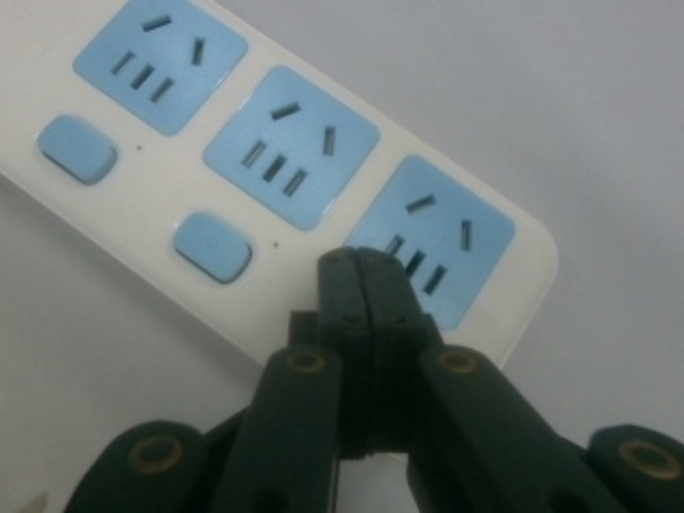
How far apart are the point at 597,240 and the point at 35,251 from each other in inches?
6.93

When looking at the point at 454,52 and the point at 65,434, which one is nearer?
the point at 65,434

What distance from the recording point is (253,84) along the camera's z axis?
0.394 feet

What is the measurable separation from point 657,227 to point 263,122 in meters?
0.133

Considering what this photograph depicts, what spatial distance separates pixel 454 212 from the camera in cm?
12.0

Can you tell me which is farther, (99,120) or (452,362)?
(99,120)

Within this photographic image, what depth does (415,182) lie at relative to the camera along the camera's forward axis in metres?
0.120

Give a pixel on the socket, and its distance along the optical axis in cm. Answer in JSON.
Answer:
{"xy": [434, 242], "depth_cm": 11.8}

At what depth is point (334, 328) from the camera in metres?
0.076

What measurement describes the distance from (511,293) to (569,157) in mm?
69

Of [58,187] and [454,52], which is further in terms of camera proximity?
[454,52]

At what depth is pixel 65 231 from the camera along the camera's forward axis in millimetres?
135

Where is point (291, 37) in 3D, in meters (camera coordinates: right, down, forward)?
(-0.017, -0.074, 0.155)

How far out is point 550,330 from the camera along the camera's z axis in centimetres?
14.8

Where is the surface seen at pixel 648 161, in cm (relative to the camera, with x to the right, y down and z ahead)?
(10.4, -3.2, 16.3)

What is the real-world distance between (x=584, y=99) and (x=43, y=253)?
0.183 metres

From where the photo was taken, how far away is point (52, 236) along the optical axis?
0.134m

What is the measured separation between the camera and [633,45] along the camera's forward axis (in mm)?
171

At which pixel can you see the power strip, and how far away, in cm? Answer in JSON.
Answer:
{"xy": [75, 161], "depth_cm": 10.9}
